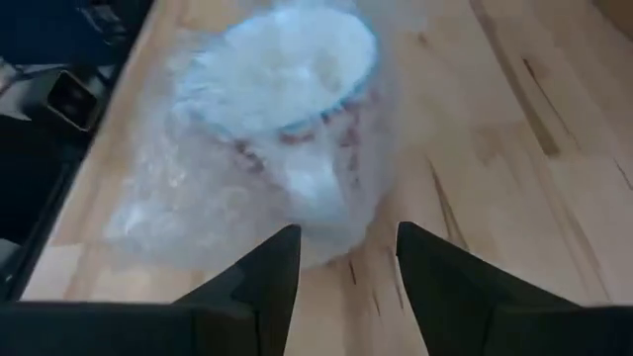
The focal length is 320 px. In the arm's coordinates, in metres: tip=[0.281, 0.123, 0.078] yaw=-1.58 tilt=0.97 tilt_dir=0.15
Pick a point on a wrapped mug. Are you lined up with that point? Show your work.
Wrapped mug: pixel (298, 79)
Spot straight below the gripper: (371, 295)
Offset right in the image ≈ -0.016 m
Offset up in the image ≈ 0.066 m
Image right, in the arm's axes = (cos(yaw), sin(yaw)) = (cos(-1.58), sin(-1.58)) = (-0.009, -1.000)
Image up, in the arm's axes = (-sin(yaw), cos(yaw)) = (1.000, -0.009)
Move = offset right · image right + offset up · image up = -0.016 · (-0.009, -1.000) + 0.066 · (1.000, -0.009) = (0.066, 0.015) m
New position = tip + move = (0.281, 0.123) + (0.066, 0.015) = (0.347, 0.138) m
Length of the move = √(0.066² + 0.015²) = 0.068 m
Lined up (within 0.02 m)? 0.068 ≥ 0.02, so no
